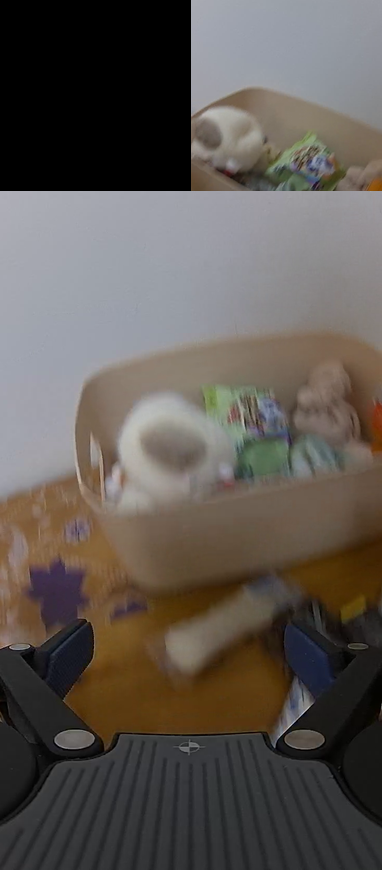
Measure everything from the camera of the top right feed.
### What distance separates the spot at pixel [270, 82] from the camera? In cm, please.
35.7 cm

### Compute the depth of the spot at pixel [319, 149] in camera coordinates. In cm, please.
27.8 cm

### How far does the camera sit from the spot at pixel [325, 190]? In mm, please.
235 mm

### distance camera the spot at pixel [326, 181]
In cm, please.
24.3 cm

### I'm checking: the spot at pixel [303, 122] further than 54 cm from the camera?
no

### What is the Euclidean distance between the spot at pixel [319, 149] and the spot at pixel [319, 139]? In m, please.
0.027 m

